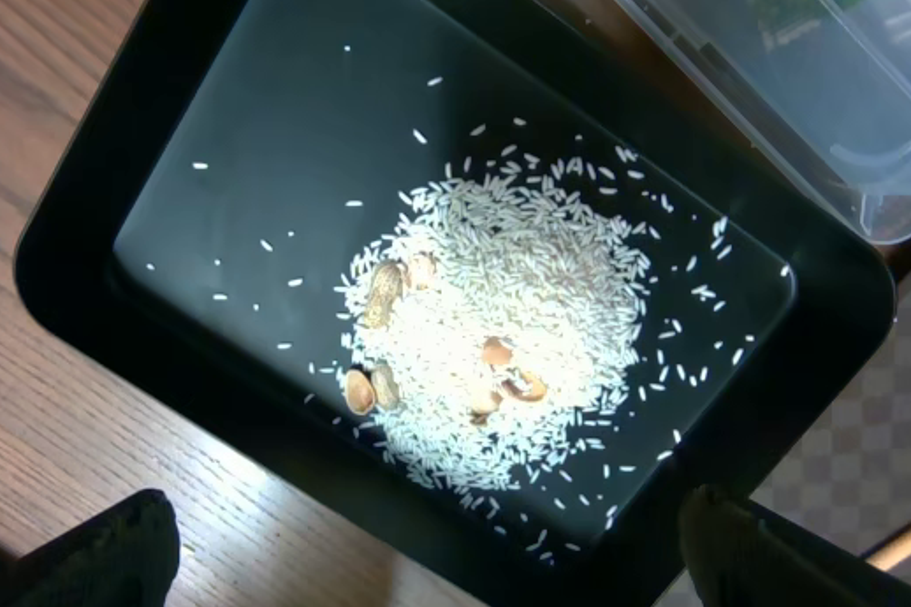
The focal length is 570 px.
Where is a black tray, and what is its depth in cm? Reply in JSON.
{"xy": [308, 109], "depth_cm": 22.5}
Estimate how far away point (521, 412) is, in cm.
24.5
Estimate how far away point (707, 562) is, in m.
0.09
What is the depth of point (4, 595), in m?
0.06
